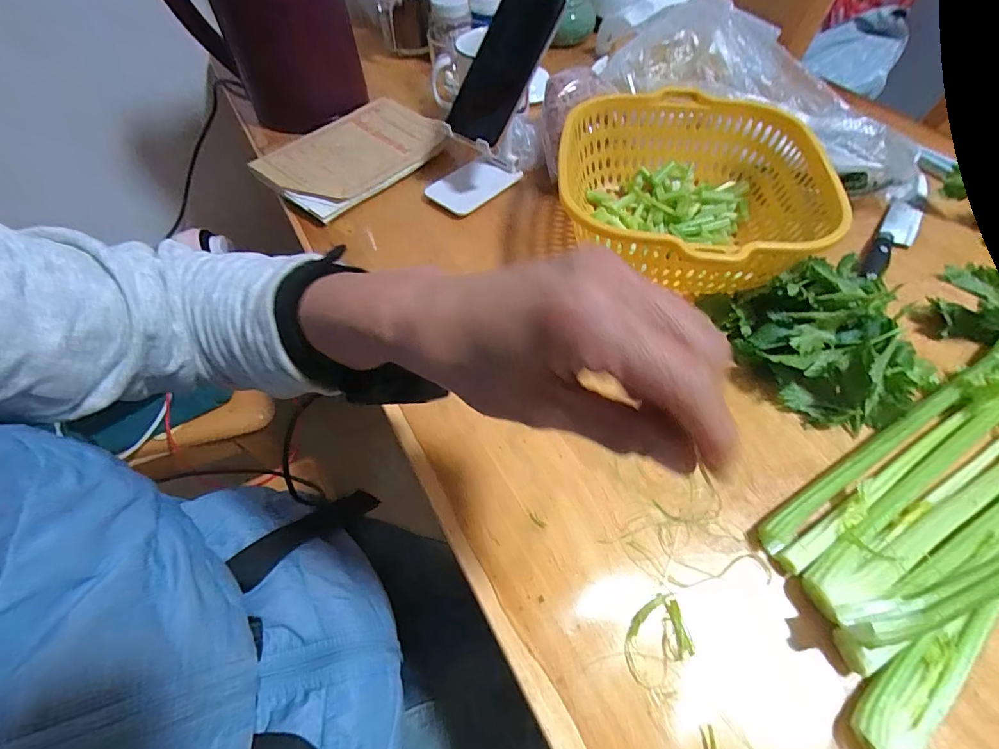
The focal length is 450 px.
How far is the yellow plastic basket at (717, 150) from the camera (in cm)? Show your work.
Opposite edges: (558, 198), (848, 198)
Actual size ≈ 27.6 cm
Size in the image = 848 - 558 = 290 px
Distance from the camera = focal length · actual size / size in the image = 450 · 27.6 / 290 = 42.8 cm
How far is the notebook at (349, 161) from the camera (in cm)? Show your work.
Opposite edges: (283, 196), (438, 120)
Actual size ≈ 20.7 cm
Size in the image = √((438 - 283)² + (196 - 120)²) = 173 px
Distance from the camera = focal length · actual size / size in the image = 450 · 20.7 / 173 = 53.8 cm
